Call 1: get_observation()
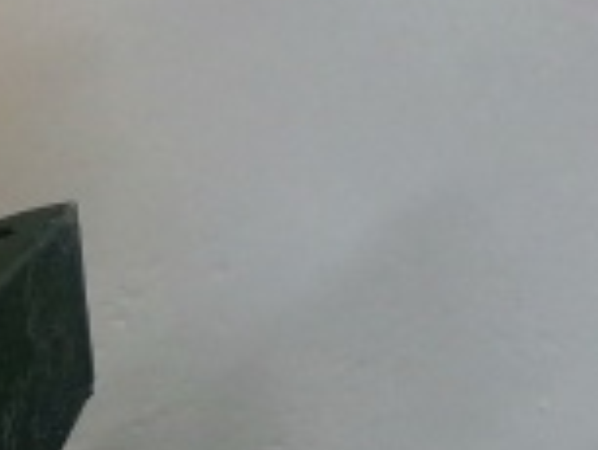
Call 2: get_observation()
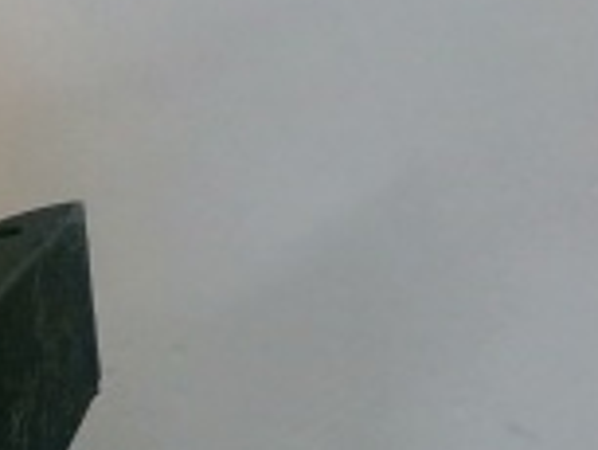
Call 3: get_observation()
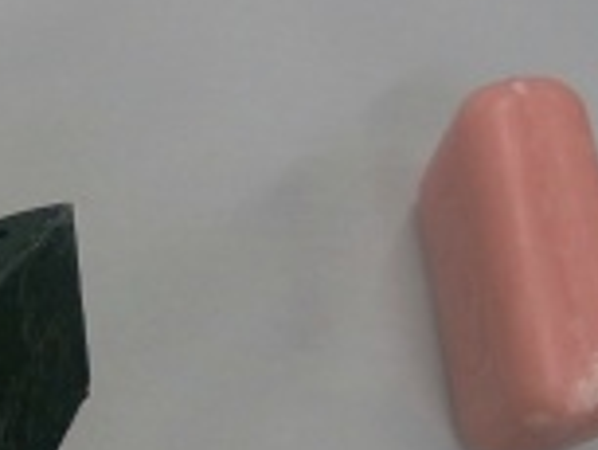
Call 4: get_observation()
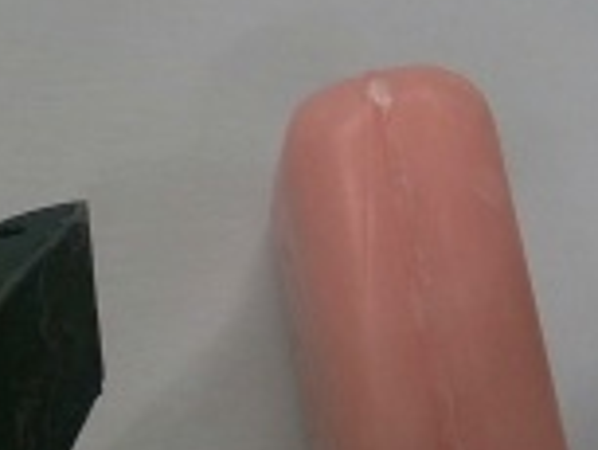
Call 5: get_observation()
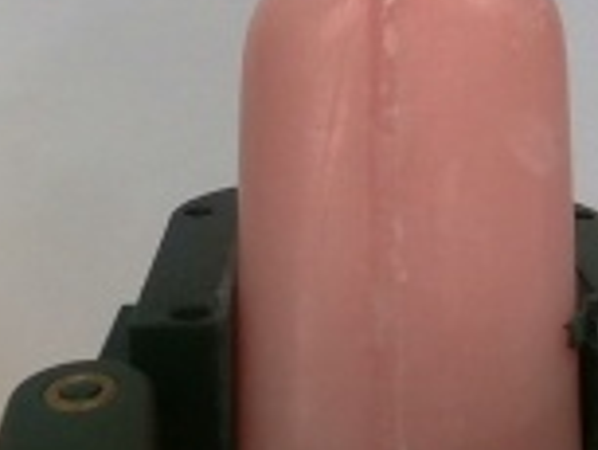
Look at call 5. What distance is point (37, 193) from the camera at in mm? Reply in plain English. That's 199 millimetres.
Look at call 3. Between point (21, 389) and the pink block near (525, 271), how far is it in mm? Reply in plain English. Best guess: 108 millimetres.
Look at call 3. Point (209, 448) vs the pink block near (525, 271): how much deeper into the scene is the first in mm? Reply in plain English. 31 millimetres, approximately.
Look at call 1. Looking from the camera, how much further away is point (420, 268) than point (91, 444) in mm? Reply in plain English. Just about 26 millimetres.
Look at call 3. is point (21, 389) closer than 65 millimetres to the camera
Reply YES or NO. NO.
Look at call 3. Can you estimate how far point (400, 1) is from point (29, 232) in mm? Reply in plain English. It's about 183 millimetres.
